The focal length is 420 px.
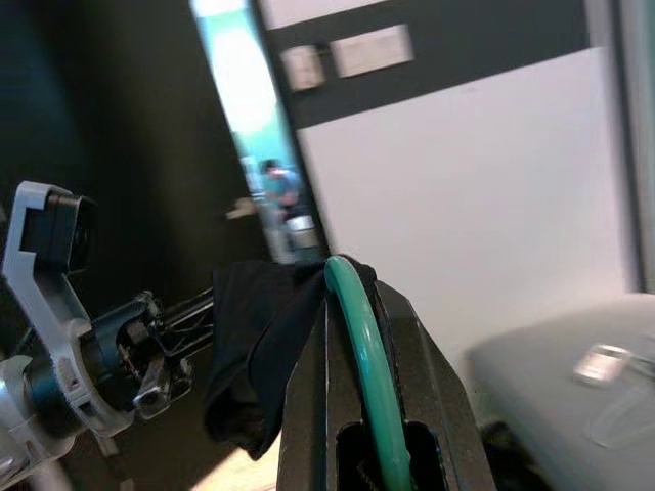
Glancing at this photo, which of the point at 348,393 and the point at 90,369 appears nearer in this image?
the point at 348,393

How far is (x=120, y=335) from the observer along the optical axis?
20.1cm

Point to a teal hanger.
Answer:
(364, 358)

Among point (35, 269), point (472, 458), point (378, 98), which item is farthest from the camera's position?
point (378, 98)

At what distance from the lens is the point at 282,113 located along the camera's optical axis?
0.877 metres

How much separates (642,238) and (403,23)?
70.6 centimetres

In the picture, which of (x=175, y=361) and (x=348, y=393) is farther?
(x=175, y=361)

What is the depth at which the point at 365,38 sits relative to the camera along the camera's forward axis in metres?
0.849

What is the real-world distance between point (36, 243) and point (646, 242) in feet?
3.642

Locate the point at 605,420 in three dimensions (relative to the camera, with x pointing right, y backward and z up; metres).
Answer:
(0.464, -0.685, -0.308)

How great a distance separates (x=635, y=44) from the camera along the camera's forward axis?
881 mm

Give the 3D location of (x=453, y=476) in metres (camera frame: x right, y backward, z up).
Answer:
(0.018, -0.060, -0.035)

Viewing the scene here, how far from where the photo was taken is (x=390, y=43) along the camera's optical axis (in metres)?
0.851

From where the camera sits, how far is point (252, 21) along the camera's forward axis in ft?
2.790

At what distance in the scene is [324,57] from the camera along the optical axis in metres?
0.854

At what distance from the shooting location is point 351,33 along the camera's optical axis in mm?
849

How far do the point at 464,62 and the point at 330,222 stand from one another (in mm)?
434

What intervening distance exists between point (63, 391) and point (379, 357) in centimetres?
18.9
